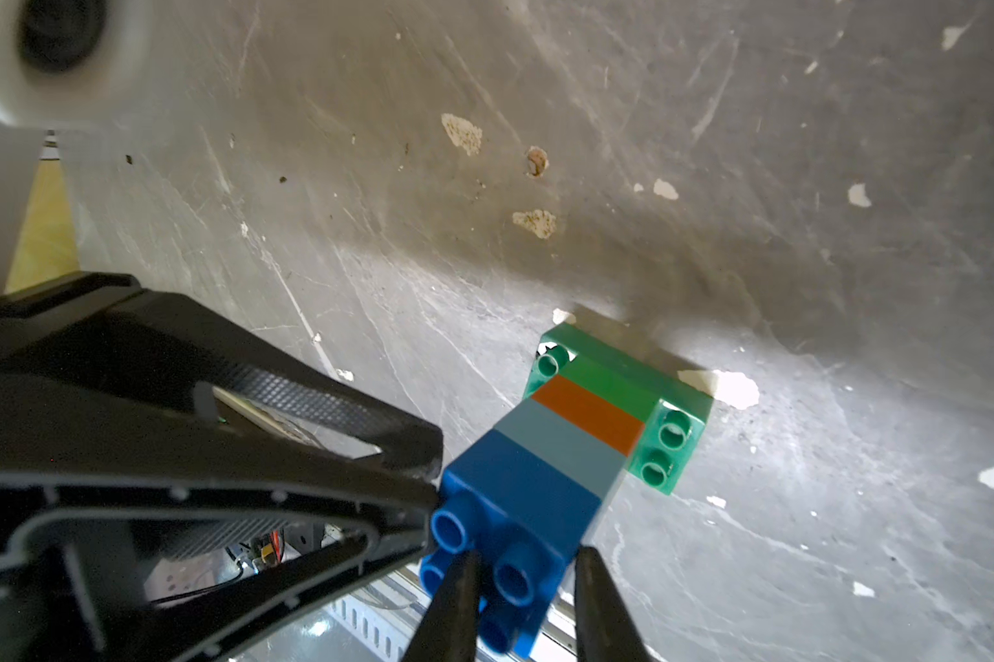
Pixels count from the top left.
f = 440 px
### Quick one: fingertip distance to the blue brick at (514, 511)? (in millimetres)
The gap is 15 millimetres.

